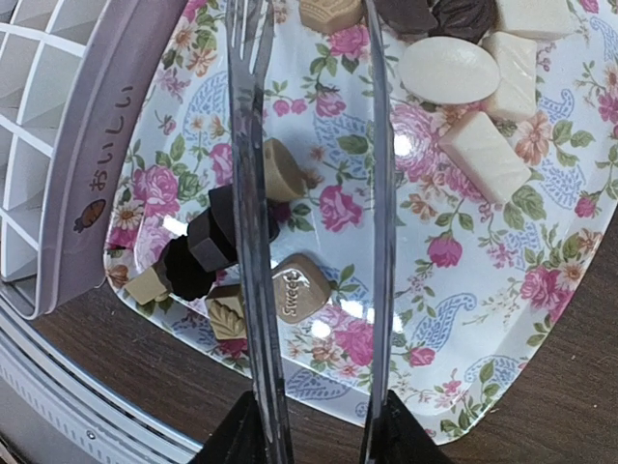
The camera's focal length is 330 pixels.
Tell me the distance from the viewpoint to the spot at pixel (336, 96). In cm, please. Approximately 12.7 cm.
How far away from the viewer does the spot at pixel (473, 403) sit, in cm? About 13.9 cm from the camera.
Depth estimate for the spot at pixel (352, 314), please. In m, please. The camera is 0.146 m from the spot at pixel (352, 314).
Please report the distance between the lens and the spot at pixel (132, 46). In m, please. I'd say 0.107 m.
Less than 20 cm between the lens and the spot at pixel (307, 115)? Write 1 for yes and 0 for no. 1
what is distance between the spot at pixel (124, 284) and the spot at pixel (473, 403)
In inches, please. The distance is about 7.6 in.
